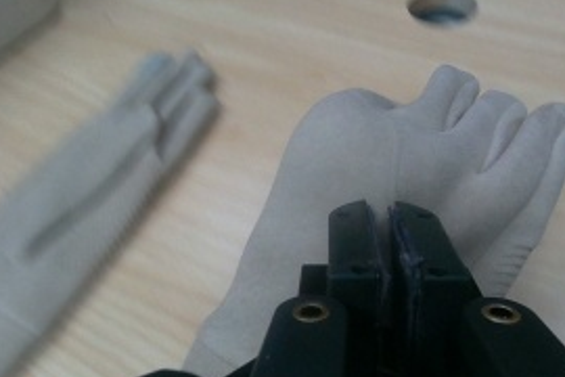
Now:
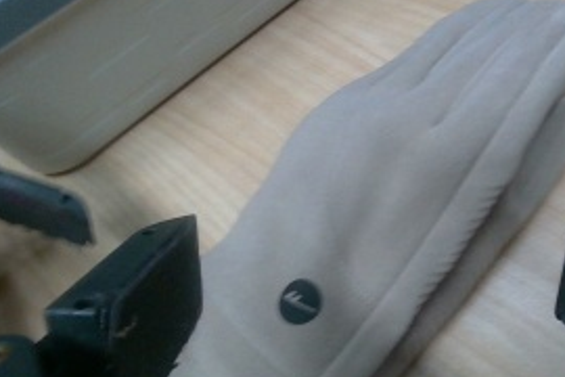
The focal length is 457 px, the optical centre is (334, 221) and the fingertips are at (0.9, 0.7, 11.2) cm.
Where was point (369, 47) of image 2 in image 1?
[77, 81]
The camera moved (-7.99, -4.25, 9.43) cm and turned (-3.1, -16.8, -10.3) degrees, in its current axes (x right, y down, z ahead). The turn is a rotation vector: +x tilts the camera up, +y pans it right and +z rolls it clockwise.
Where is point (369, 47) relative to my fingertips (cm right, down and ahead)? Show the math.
In image 1: (77, 81)
Lens distortion: small
Corrected for the turn = (77, 81) rotated by (3.1, 16.8, 10.3) degrees = (256, 40)
Parallax in x = 256 - 369 = -113 px
Pixels from centre = 256 - 334 = -78 px
Depth = (focal length × move right - pixels from centre × move ahead) / parallax = (457 × (-7.99) - (-78) × 9.43) / (-113) = (-3651.43 - (-735.54)) / (-113) = -2915.89 / (-113) = 25.8 cm
Right of the camera = (x - centre x) × depth / focal length = (369 - 334) × 25.8 / 457 = 2.0 cm
Down from the camera = (y - centre y) × depth / focal length = (47 - 221) × 25.8 / 457 = -9.8 cm
Offset = (right, down, depth) - fingertips = (2.0, -9.8, 25.8) - (0.9, 0.7, 11.2) = (1.1, -10.5, 14.6) cm
Between the fingers? no
